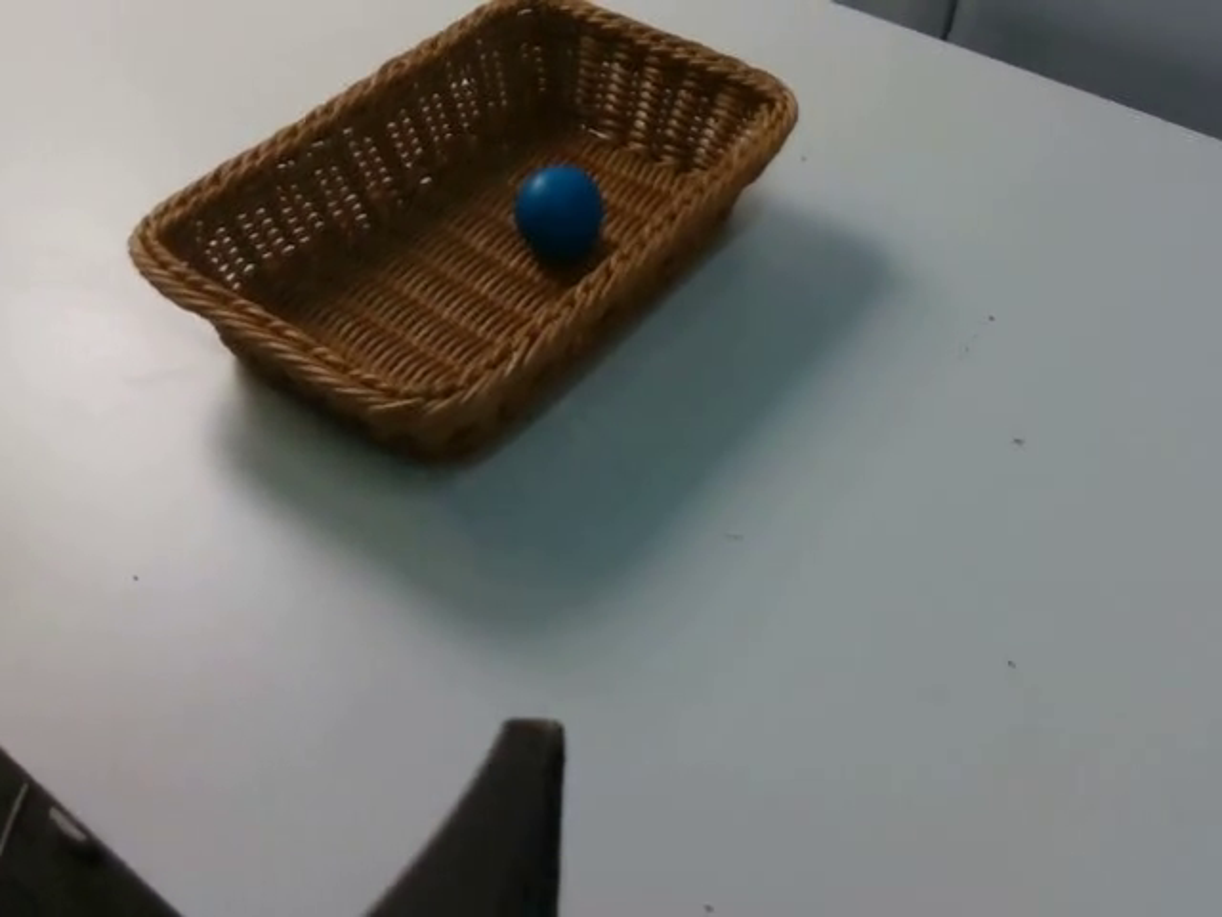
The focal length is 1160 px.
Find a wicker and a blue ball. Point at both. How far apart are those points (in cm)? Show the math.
Wicker: pixel (350, 253), depth ≈ 59.6 cm
Blue ball: pixel (558, 211), depth ≈ 56.4 cm
Gap across the image ≈ 10.8 cm
Depth gap = 59.6 − 56.4 = 3.2 cm
Straight-line distance = √(gap across the image² + depth gap²) = √(10.8² + 3.2²) = 11.3 cm
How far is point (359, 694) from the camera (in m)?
0.439
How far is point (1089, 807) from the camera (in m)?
0.414
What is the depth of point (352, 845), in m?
0.400
